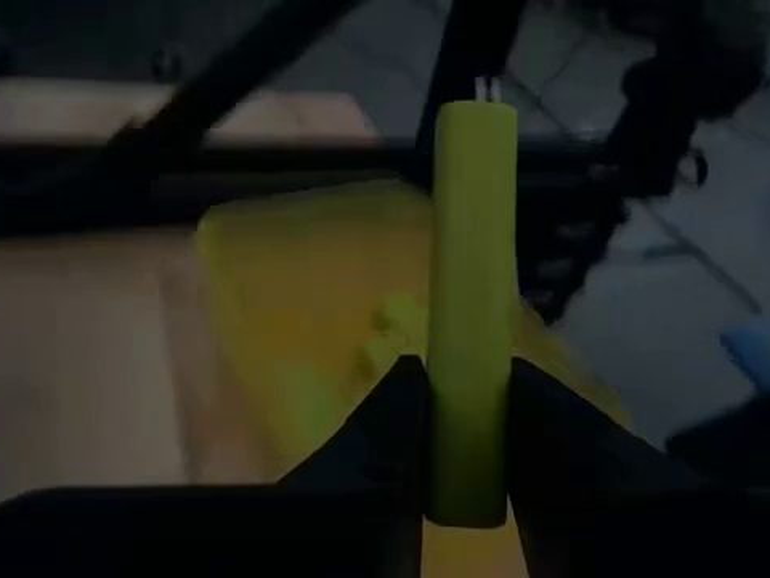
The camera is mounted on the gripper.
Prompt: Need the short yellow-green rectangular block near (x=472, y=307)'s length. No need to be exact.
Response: 7 centimeters.

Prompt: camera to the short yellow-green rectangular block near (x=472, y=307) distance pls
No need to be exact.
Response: Roughly 9 centimeters.

